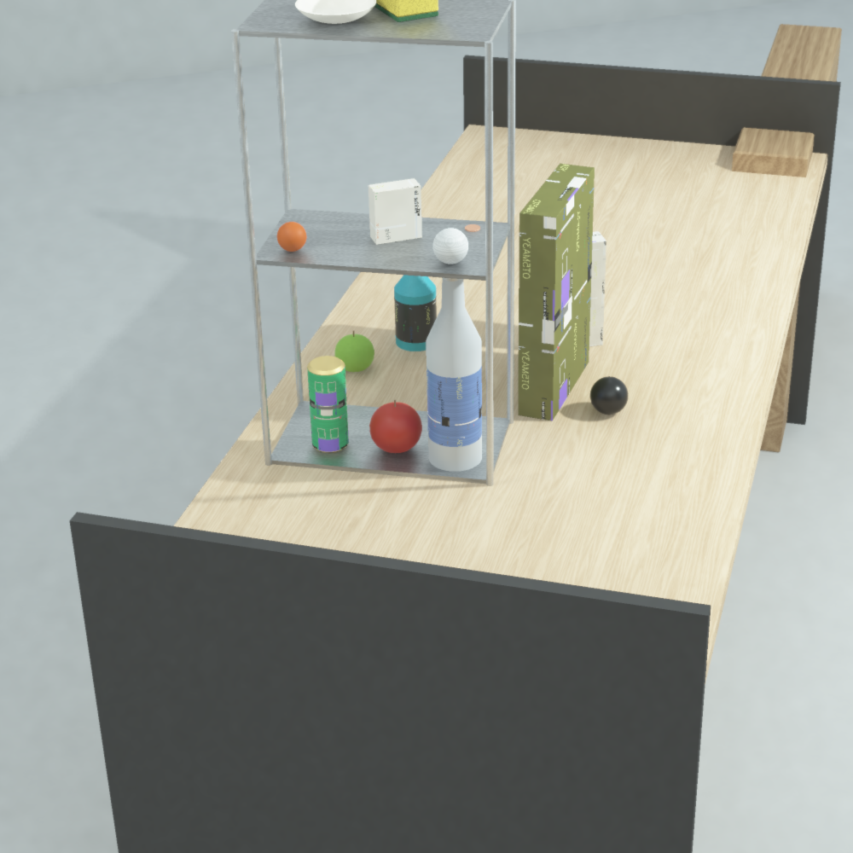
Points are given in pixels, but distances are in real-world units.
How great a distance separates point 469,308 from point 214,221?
203.1 cm

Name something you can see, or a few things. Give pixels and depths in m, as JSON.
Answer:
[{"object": "bowl", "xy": [334, 9], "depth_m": 2.231}, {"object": "box", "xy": [395, 211], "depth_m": 2.353}]

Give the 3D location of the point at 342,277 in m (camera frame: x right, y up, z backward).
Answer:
(-0.215, 0.381, -4.474)

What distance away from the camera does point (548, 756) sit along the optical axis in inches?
80.78

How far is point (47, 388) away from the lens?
3.997 m

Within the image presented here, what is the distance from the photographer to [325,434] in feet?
8.158

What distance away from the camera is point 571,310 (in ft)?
8.485

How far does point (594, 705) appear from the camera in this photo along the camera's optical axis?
1.996 meters

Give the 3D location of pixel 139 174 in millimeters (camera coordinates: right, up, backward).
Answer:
(-838, 736, -5108)

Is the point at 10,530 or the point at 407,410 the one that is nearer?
the point at 407,410

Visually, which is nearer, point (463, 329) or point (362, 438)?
point (463, 329)

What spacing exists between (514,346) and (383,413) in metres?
0.393

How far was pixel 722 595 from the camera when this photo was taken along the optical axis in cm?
220.3

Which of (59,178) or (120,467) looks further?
(59,178)

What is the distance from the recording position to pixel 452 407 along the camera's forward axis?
2405 millimetres

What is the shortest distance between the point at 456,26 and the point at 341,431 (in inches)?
24.28

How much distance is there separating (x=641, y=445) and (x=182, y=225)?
2530 mm

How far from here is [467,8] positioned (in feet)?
7.337
